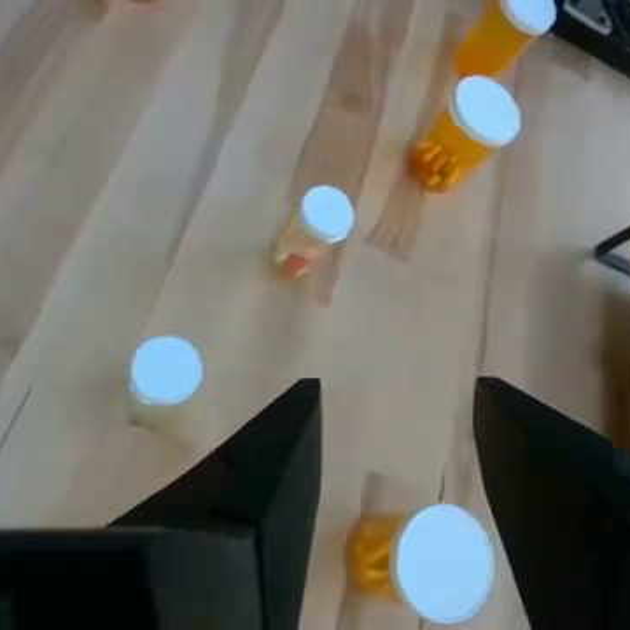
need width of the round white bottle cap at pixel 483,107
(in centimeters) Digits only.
4.6

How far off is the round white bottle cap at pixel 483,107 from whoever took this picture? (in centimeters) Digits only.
33.2

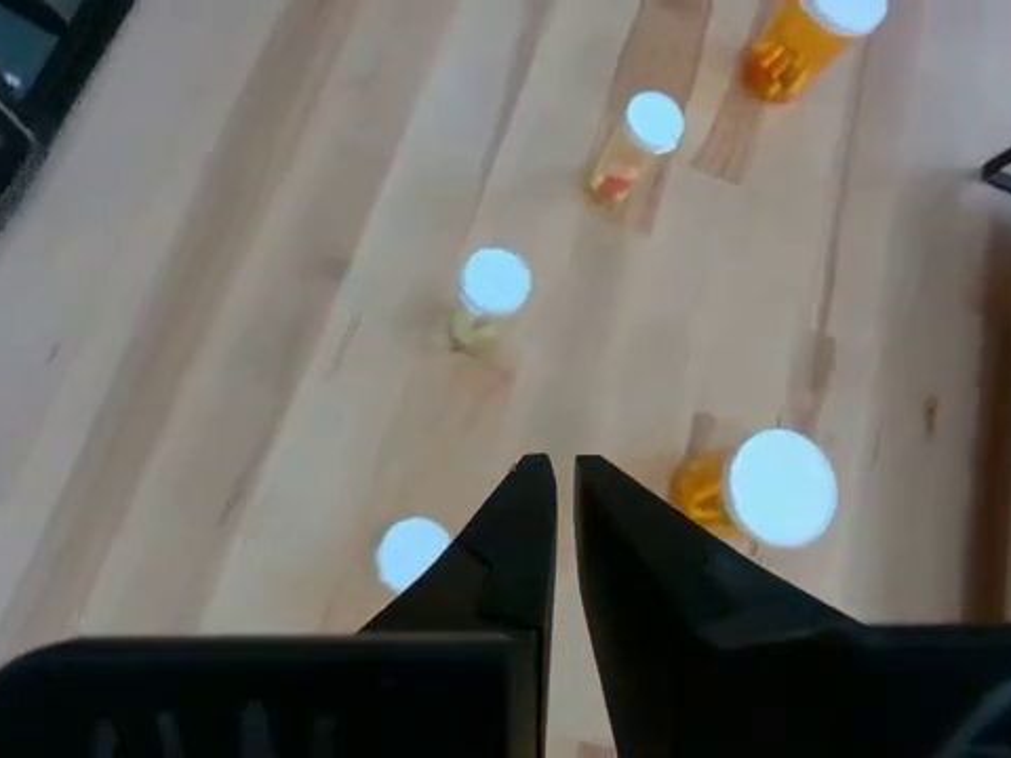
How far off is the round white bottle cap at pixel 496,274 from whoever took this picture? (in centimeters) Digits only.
26.2

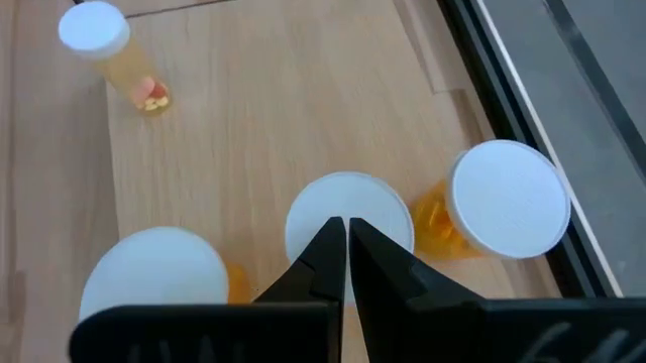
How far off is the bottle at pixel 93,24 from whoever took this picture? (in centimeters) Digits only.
14.0

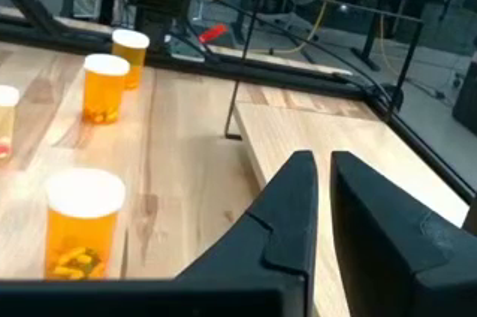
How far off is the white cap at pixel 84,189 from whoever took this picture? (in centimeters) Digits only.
29.6

